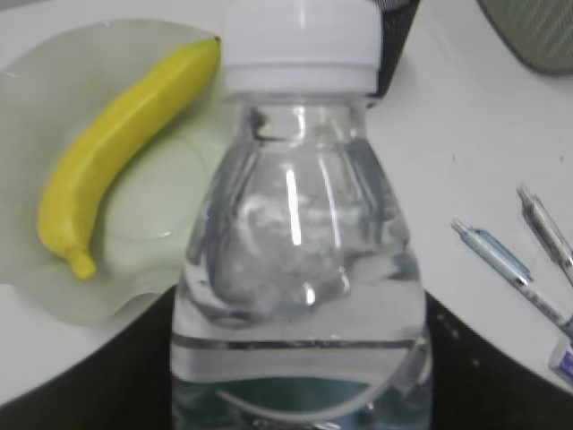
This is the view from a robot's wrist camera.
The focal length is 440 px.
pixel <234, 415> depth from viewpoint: 7.9 centimetres
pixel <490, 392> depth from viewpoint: 7.1 centimetres
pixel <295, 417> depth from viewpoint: 8.0 centimetres
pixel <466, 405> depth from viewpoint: 7.7 centimetres
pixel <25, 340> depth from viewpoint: 28.2 centimetres
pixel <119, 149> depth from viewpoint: 30.6 centimetres
